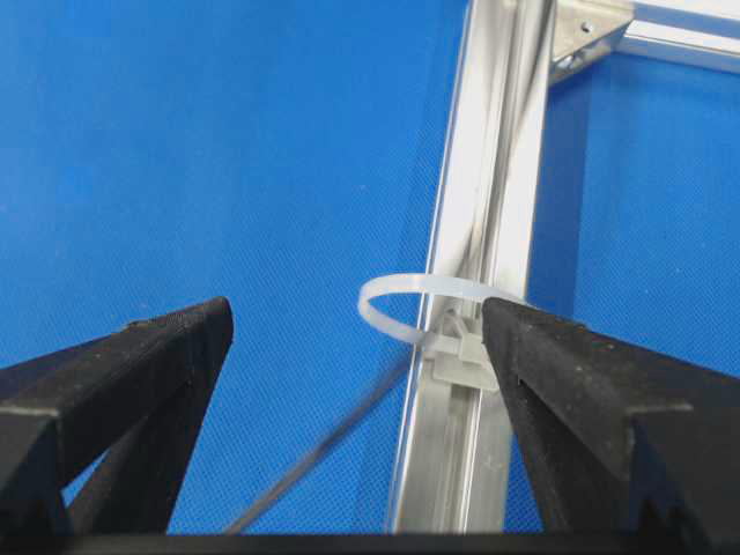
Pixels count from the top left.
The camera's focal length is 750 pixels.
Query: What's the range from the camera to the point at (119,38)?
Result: Approximately 28.7 cm.
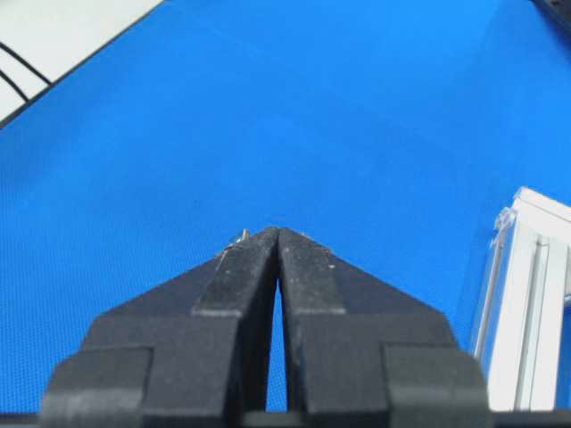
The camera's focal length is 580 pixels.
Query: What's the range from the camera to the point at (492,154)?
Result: Approximately 37.3 cm.
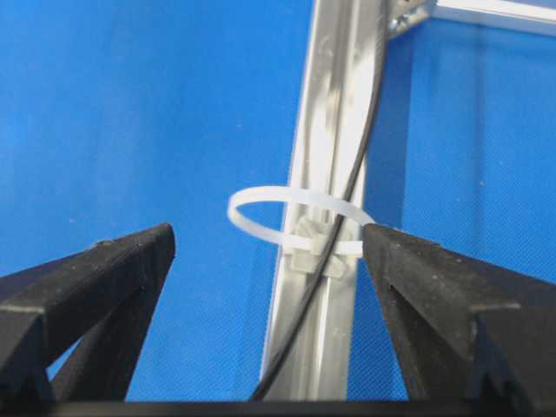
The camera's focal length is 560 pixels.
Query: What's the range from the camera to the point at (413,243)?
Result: Approximately 12.5 cm.
